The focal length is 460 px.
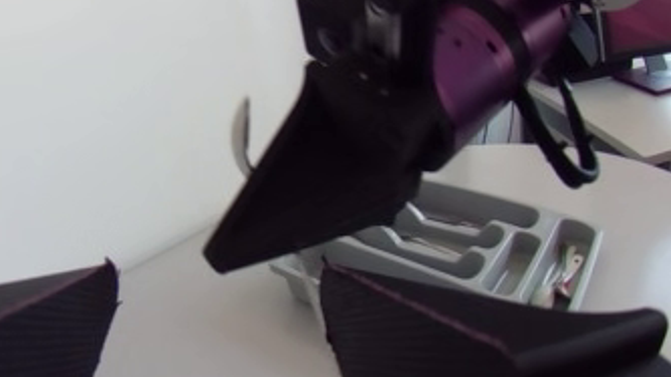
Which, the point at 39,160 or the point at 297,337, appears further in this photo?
the point at 39,160

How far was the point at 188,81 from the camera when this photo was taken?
2.377ft

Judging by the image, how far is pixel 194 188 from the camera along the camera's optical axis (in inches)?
30.43

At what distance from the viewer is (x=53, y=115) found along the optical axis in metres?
0.56

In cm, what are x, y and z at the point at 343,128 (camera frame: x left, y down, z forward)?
(-0.3, -2.1, 15.7)

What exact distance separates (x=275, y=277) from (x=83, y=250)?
30.8 cm

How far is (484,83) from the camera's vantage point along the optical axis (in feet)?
0.57

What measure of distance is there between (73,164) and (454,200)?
576mm

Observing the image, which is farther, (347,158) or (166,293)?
(166,293)

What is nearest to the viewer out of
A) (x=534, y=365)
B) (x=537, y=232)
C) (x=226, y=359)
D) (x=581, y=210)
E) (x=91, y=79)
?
(x=534, y=365)

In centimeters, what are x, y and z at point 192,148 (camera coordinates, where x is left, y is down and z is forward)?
(24.5, -6.9, 75.5)

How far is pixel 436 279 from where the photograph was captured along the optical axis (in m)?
0.50

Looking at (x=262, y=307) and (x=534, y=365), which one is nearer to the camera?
(x=534, y=365)

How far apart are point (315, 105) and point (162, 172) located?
62.6 centimetres

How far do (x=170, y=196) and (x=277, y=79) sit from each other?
0.31 metres

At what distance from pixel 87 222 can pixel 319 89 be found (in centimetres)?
61.6

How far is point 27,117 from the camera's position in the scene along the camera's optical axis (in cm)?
53.2

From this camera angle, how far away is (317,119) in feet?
0.52

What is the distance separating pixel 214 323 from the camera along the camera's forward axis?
54.9 centimetres

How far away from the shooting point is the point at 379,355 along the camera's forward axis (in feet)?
0.27

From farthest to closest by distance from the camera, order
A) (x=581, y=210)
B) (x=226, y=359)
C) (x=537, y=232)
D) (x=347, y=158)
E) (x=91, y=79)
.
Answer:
(x=581, y=210) → (x=91, y=79) → (x=537, y=232) → (x=226, y=359) → (x=347, y=158)

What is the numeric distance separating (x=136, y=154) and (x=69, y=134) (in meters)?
0.12

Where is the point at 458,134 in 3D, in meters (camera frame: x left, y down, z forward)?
(-0.049, -0.020, 0.176)
